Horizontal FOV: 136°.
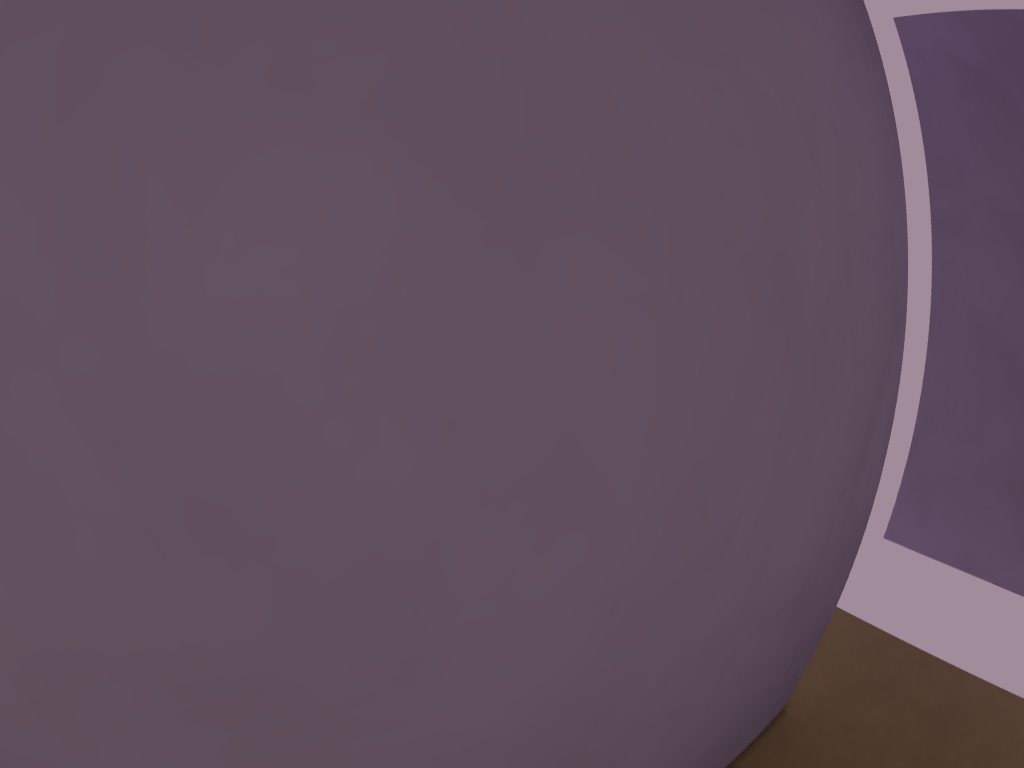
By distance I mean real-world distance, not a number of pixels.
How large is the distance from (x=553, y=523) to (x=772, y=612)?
1.720 feet

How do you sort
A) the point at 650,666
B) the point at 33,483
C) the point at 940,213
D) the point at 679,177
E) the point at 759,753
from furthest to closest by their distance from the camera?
the point at 940,213 > the point at 759,753 > the point at 650,666 > the point at 679,177 > the point at 33,483

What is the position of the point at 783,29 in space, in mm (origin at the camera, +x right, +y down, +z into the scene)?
(272, -355, 267)

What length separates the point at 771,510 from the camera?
1.258 ft

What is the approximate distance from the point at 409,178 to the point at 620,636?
337 millimetres

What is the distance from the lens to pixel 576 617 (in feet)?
0.85

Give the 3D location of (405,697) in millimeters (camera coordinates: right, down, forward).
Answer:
(-64, 187, 206)

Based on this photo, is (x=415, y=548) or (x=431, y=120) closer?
(x=431, y=120)

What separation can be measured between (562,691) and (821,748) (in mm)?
1550

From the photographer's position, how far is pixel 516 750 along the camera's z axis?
0.27 m

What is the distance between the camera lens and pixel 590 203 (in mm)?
198

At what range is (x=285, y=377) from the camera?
5.82 inches

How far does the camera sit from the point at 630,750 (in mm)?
393

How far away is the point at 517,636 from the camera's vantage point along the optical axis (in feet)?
0.78

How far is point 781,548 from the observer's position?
1.426 ft

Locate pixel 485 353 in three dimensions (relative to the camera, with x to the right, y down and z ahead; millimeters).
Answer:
(-12, -13, 187)

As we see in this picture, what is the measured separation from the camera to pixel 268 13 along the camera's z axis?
0.350 feet

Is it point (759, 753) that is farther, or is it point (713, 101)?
point (759, 753)

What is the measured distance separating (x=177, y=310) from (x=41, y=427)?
0.267 feet

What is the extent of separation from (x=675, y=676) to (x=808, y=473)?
11.03 inches

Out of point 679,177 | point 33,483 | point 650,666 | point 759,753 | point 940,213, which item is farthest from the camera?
point 940,213

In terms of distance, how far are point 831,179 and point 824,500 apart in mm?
429

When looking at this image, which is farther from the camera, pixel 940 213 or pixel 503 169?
pixel 940 213
